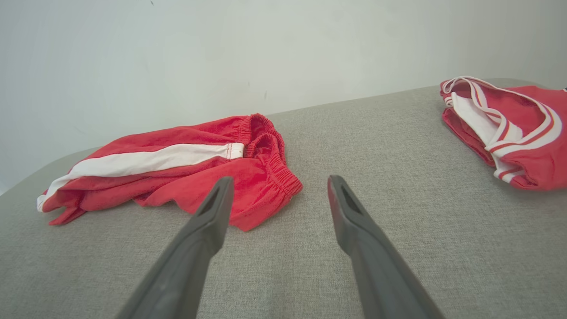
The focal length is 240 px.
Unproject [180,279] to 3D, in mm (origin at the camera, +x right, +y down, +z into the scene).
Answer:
(-27, 32, 61)

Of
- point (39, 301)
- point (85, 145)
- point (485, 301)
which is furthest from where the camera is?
point (85, 145)

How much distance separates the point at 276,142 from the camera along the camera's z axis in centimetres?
27.4

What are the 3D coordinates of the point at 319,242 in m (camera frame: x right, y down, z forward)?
(0.029, 0.067, 0.183)

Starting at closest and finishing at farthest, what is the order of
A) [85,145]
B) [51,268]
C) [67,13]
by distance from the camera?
1. [51,268]
2. [67,13]
3. [85,145]

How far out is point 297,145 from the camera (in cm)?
30.9

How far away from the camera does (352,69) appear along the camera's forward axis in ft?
1.804

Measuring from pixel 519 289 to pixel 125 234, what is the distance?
0.328 meters

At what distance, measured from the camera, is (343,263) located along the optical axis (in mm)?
165

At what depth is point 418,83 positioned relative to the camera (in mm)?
545

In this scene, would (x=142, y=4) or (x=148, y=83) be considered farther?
(x=148, y=83)

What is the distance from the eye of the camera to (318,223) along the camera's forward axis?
0.647 ft

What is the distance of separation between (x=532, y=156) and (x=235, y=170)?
9.80 inches

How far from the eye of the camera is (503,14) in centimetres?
46.1

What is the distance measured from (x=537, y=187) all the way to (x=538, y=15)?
552 mm

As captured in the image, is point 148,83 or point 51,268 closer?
point 51,268

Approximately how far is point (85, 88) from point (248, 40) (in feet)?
1.530

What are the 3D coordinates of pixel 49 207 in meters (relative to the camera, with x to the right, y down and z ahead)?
(-0.273, 0.055, 0.267)

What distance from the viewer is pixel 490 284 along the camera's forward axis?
132mm

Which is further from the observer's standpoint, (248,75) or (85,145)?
(85,145)

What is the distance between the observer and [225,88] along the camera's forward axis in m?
0.603

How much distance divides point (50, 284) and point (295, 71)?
544mm

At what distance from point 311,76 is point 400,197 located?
434mm
